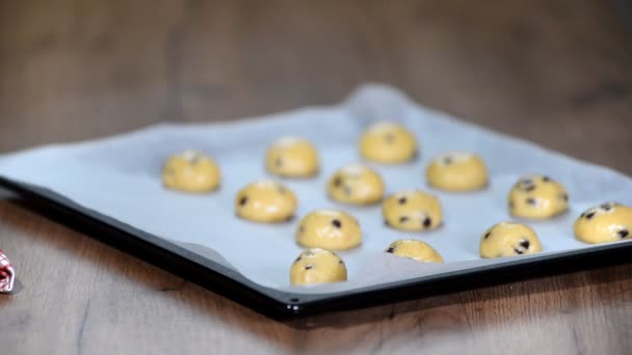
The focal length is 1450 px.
Q: Tell me the distance from the camera to the cookie dough ball @ (x=508, y=241). Answer in inches.
A: 37.1
Q: what length is the cookie dough ball @ (x=508, y=241)
Answer in inches.
A: 1.5
